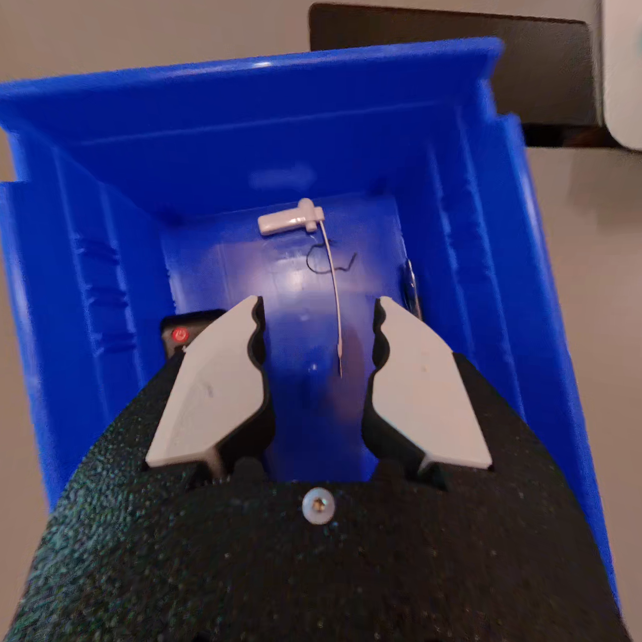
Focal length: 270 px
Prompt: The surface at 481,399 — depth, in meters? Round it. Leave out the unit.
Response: 0.07

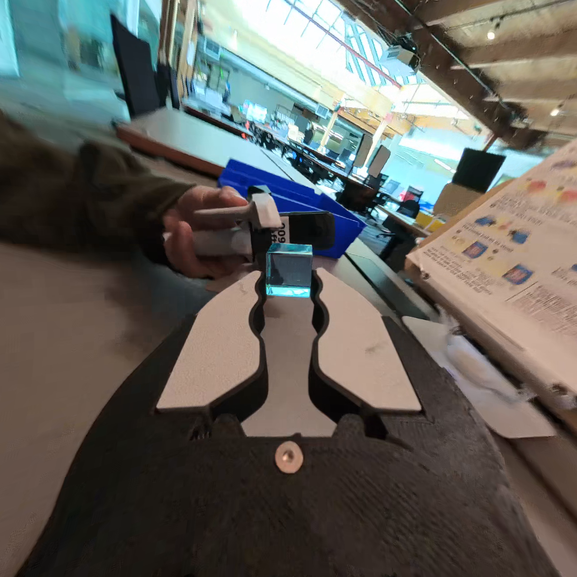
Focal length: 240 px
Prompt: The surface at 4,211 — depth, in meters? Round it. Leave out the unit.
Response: 0.23

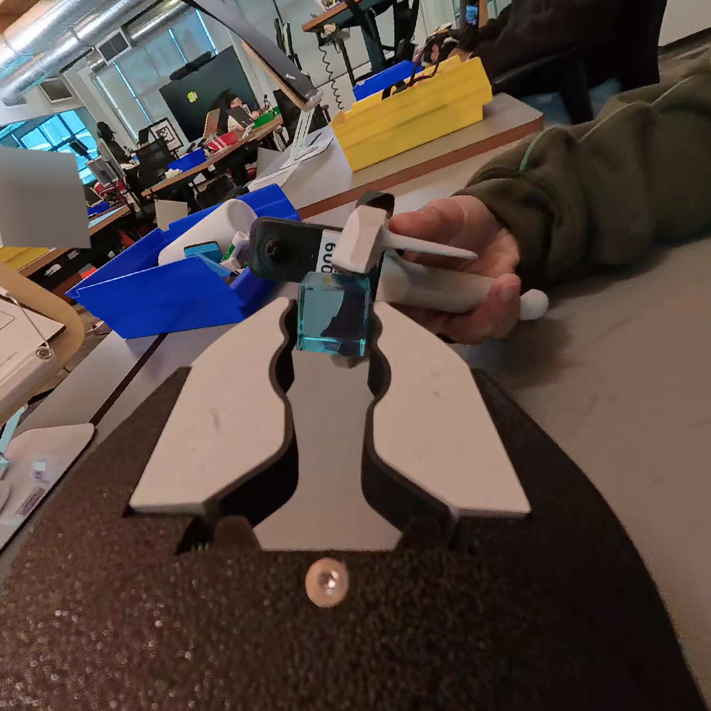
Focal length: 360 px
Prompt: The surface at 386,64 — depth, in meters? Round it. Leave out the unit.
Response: 2.50

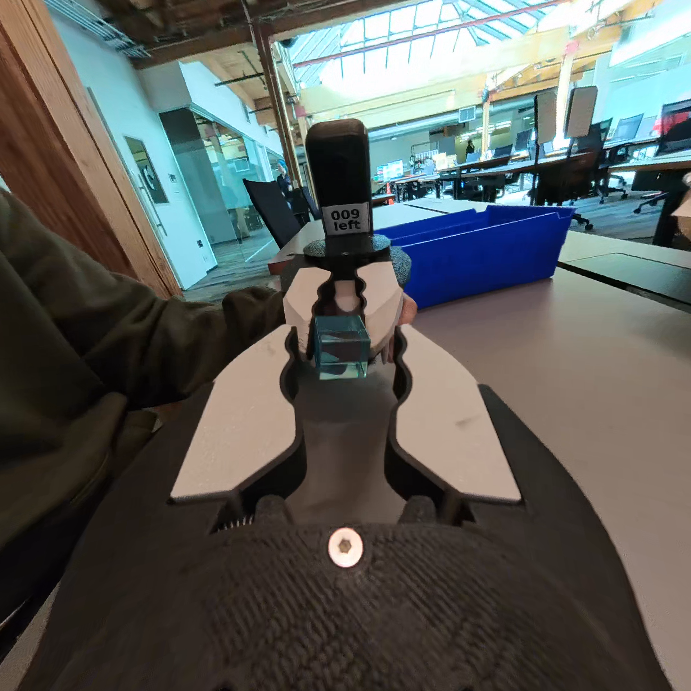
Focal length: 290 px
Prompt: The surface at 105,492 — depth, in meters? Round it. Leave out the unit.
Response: 0.25

